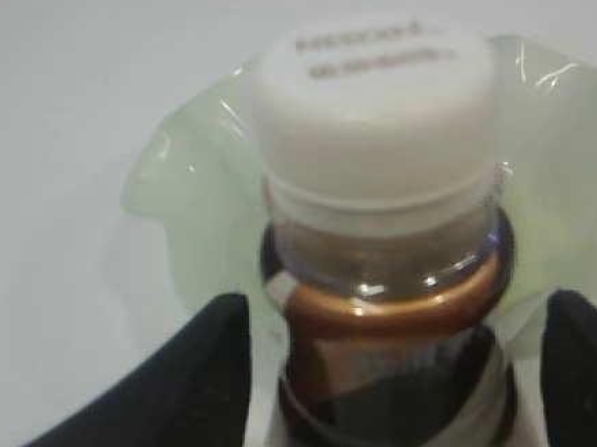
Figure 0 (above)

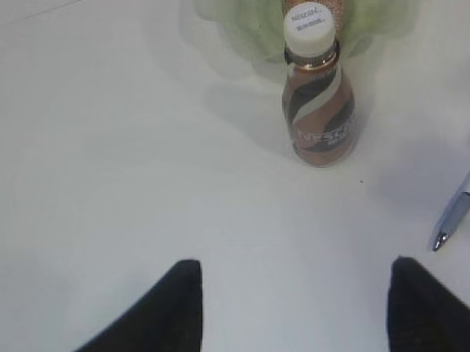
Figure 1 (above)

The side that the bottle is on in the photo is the right.
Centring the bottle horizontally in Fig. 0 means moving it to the left.
